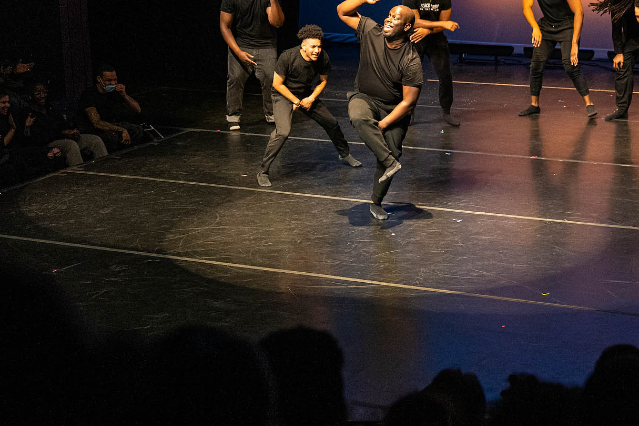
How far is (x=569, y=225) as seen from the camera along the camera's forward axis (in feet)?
20.0

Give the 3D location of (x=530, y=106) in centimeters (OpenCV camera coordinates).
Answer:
(240, -121, 1017)

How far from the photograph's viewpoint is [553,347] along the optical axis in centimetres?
419

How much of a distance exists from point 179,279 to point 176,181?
2363 mm

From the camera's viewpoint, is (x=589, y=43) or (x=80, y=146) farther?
(x=589, y=43)

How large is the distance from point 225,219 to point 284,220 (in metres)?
0.42

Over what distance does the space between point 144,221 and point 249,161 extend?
194 cm

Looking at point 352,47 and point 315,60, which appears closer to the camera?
point 315,60

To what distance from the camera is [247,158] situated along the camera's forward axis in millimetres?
8225

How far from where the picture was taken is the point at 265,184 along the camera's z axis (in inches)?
286

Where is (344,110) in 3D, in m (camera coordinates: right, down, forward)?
(0.28, -1.16, 10.30)

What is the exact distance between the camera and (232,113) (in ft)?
31.6

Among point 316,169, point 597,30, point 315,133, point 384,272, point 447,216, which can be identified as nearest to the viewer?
point 384,272

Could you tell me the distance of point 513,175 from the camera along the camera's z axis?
24.6ft

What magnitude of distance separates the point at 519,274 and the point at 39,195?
12.4 feet

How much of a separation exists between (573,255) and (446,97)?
4432 millimetres

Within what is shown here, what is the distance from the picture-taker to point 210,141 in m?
8.92

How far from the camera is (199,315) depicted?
4661 mm

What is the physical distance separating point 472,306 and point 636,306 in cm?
86

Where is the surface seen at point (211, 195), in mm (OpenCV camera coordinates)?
(-824, -135, 7025)

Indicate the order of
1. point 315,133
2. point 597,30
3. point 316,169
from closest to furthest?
point 316,169
point 315,133
point 597,30

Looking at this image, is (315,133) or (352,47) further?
(352,47)

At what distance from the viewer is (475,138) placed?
898 cm
